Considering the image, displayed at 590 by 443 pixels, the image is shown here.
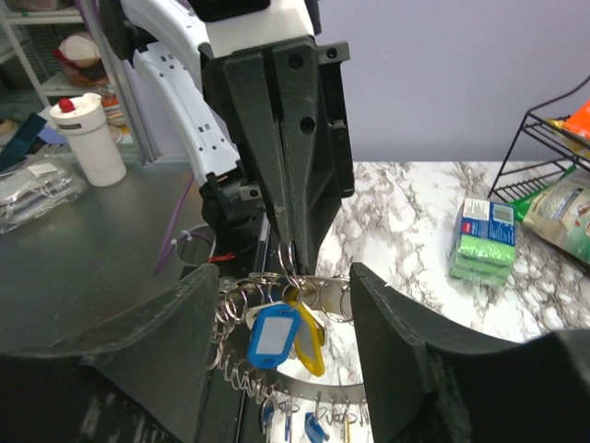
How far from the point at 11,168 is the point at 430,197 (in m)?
0.812

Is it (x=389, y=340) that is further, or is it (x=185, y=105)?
(x=185, y=105)

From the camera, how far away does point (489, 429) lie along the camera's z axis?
0.047 m

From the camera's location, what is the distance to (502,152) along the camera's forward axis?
779mm

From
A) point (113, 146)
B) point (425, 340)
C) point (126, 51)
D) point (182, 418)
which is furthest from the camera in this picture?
point (113, 146)

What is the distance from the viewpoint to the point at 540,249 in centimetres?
57.5

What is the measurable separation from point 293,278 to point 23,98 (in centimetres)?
301.6

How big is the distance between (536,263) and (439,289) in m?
0.168

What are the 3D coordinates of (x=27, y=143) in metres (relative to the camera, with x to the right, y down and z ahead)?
(-1.536, -0.454, 2.033)

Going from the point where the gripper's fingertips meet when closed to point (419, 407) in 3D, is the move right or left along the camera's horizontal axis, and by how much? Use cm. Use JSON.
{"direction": "right", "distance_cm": 2.8}

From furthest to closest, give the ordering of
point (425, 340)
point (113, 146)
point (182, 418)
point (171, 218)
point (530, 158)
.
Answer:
point (530, 158)
point (113, 146)
point (171, 218)
point (182, 418)
point (425, 340)

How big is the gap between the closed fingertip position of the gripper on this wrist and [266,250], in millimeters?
455

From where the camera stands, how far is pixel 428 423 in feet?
0.216

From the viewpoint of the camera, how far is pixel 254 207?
0.528 m

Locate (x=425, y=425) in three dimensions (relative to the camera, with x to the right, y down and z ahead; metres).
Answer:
(0.024, 0.038, 0.067)

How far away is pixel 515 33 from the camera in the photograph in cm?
62.5

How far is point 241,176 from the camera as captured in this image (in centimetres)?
50.8

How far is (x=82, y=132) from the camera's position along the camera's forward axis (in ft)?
2.145

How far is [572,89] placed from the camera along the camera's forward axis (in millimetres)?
680

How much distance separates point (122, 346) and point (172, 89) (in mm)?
476

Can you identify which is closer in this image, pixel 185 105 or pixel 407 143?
pixel 185 105

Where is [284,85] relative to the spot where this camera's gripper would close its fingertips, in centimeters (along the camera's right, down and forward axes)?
(-0.1, -9.2, 4.0)

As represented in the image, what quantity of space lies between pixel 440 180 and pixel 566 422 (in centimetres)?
74.1

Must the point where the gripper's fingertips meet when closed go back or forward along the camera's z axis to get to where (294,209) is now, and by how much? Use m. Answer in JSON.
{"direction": "forward", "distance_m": 0.037}

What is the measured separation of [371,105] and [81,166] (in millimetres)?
594

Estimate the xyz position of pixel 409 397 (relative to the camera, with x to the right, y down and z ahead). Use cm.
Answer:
(2.2, 3.3, 6.9)

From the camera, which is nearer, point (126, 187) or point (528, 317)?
point (528, 317)
